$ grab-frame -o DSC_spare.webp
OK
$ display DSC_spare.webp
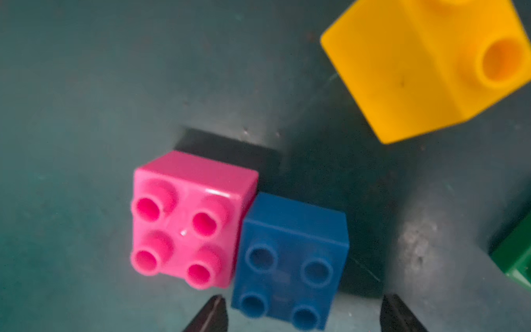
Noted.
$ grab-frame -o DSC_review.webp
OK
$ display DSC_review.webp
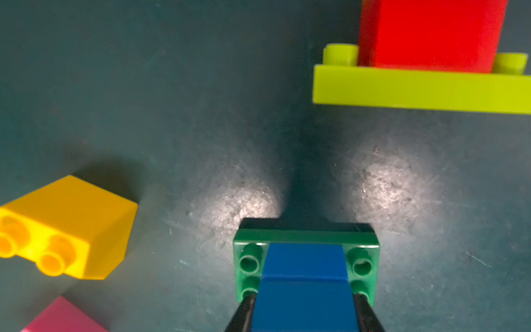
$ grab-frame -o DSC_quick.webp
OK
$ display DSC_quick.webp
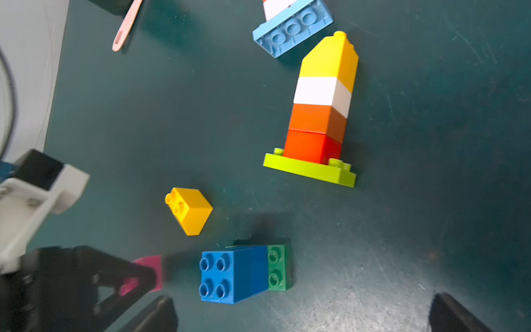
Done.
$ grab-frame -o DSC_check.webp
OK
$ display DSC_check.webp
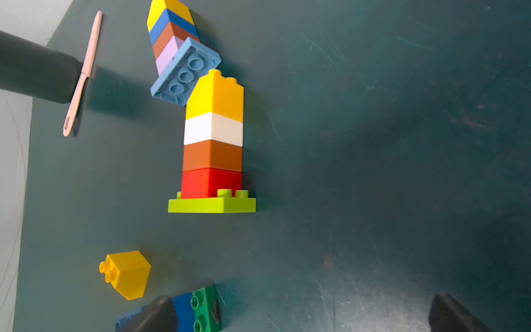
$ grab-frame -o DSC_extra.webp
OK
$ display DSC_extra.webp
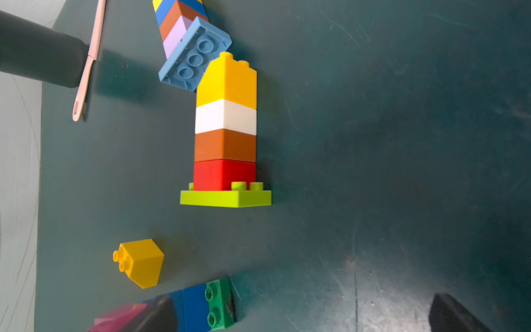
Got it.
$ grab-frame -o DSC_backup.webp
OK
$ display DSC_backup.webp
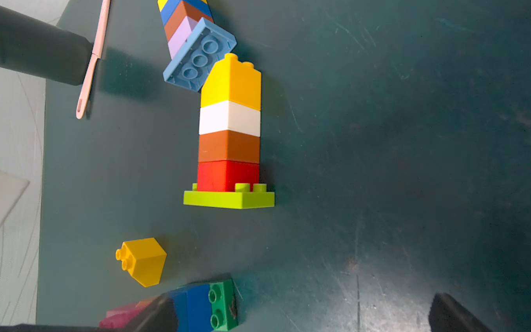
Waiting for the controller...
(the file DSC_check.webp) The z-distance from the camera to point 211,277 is 22.3 centimetres.
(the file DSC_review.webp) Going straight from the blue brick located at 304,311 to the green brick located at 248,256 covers 4.2 centimetres.
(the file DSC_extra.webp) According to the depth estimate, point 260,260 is 19.3 centimetres from the camera.
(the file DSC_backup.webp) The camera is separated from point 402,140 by 13.5 centimetres.
